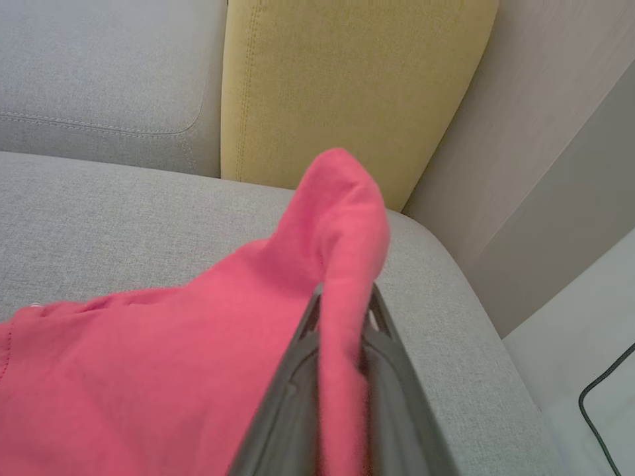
**For this image, determine the depth of the point at (51, 274).**
About 22.3 centimeters.

**So how far away from us is the point at (217, 225) in this picture?**
About 30.7 centimeters.

**How far is the point at (391, 34) from the point at (515, 133)?**
About 18.5 centimeters.

**What distance separates the point at (391, 34) from the camera?**
About 37.2 centimeters.

**please estimate depth for the point at (47, 192)**
About 28.6 centimeters.

**Looking at this photo, what's the depth of the point at (257, 119)?**
About 43.0 centimeters.

**Report the depth value at the point at (490, 71).**
About 42.2 centimeters.

